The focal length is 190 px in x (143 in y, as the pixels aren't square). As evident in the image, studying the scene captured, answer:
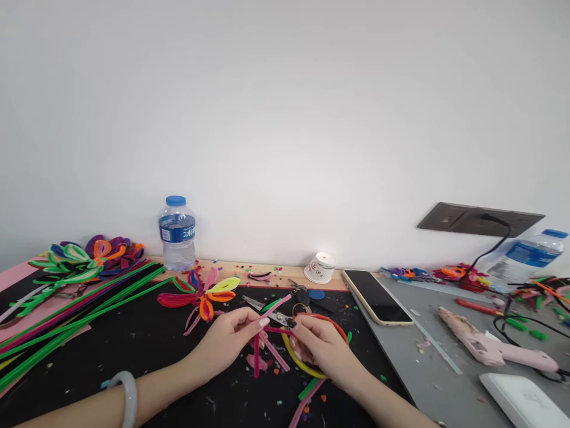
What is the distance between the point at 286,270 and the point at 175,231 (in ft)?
0.962

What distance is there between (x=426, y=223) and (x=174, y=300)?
0.556 metres

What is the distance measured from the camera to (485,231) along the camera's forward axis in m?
0.479

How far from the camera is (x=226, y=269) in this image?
17.46 inches

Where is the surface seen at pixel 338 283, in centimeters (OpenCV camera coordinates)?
(12.7, 22.7, 46.8)

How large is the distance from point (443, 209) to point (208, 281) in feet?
1.740

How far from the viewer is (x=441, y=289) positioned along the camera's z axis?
0.497m

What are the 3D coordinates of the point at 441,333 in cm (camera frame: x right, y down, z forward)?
(29.1, 29.9, 37.6)

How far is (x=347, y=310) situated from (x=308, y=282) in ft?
0.333

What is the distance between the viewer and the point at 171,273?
396mm

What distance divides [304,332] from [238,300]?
6.21 inches

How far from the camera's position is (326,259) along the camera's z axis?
0.450 metres

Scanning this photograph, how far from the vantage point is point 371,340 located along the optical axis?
34.7 centimetres

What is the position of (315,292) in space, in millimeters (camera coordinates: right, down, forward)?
(63, 222, 405)

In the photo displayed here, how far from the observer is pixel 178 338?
28.1 centimetres

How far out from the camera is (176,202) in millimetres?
315

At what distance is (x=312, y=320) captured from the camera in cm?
28.2

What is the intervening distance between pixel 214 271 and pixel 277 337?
190mm
